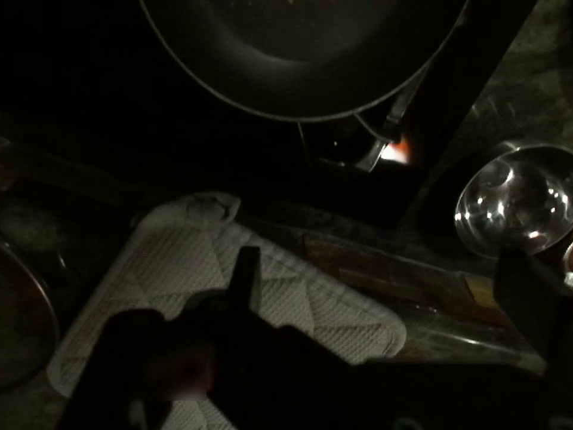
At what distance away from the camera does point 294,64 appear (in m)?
0.323

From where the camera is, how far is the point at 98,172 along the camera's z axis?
43.2 cm

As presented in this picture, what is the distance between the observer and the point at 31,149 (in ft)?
1.377

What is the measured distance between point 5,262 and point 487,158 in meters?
0.383

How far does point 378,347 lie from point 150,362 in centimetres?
24.0

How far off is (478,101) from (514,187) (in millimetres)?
98

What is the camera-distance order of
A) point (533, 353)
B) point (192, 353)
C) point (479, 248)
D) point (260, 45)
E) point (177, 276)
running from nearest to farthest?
1. point (192, 353)
2. point (177, 276)
3. point (260, 45)
4. point (533, 353)
5. point (479, 248)

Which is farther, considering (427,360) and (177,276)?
(427,360)

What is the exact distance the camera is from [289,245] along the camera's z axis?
0.440 metres

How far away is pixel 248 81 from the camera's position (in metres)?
0.312

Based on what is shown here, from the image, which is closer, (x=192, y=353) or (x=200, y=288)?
(x=192, y=353)

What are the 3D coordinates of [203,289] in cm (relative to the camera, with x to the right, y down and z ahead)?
(-5.2, 4.7, 27.6)

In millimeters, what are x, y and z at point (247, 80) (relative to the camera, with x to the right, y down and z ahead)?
(-28, -95, 313)

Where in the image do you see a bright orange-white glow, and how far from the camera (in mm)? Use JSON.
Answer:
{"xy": [399, 151], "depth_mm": 422}

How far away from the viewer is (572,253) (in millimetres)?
451

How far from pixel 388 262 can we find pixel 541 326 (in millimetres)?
351

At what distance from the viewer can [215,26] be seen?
0.305 m

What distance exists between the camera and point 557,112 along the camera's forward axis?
41.4 centimetres
